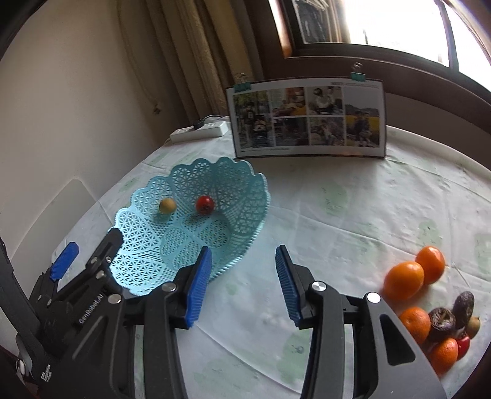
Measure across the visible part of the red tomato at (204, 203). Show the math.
Real span ≈ 2.6 cm
Edge pixels: (204, 195), (204, 214)
Span in the image = 214 − 195 = 19 px
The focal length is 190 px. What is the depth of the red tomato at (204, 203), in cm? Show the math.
Distance = focal length × real span ÷ span in the image = 190 × 2.6 ÷ 19 = 26.0 cm
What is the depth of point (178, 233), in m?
0.250
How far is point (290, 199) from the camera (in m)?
0.255
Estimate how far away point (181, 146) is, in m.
0.497
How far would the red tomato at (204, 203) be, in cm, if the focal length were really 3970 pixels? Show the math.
Distance = focal length × real span ÷ span in the image = 3970 × 2.6 ÷ 19 = 543.3 cm
